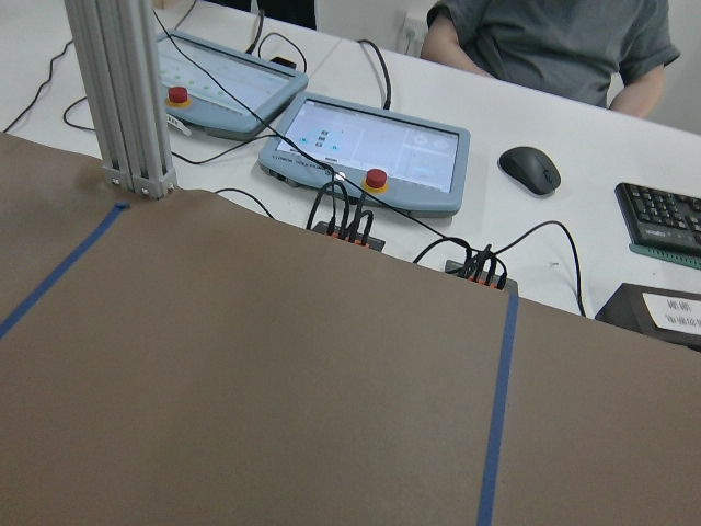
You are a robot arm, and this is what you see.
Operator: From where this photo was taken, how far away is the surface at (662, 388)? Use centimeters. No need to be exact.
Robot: 45
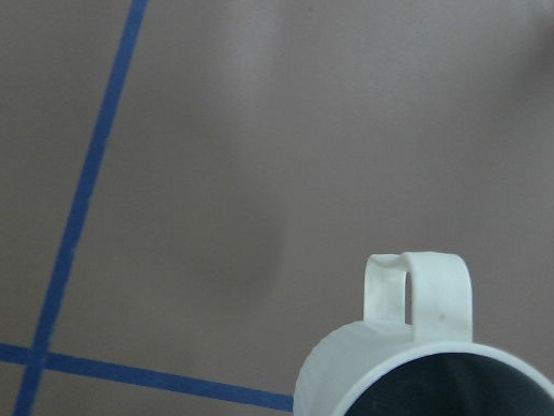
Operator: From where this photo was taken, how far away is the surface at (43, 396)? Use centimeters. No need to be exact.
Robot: 29
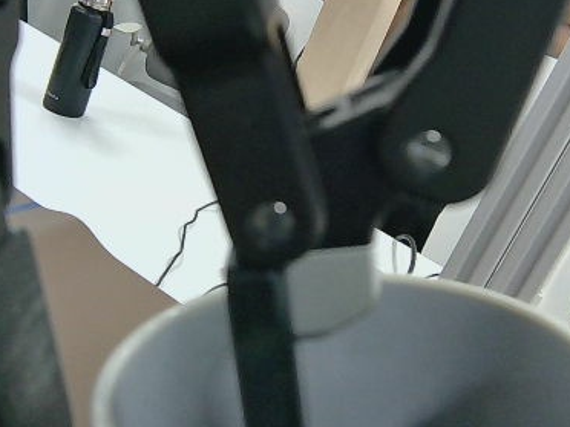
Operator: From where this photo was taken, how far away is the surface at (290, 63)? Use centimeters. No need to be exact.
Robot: 9
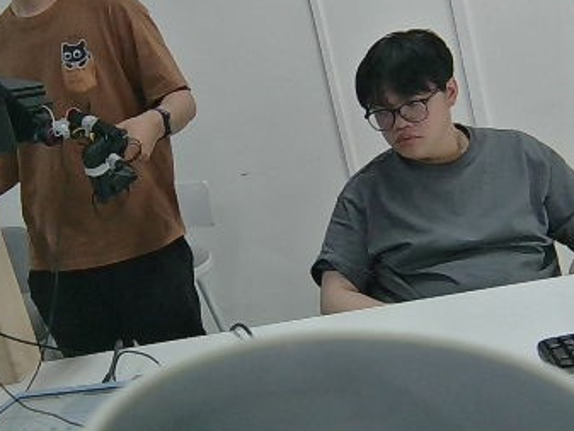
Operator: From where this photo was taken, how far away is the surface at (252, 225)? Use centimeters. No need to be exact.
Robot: 270
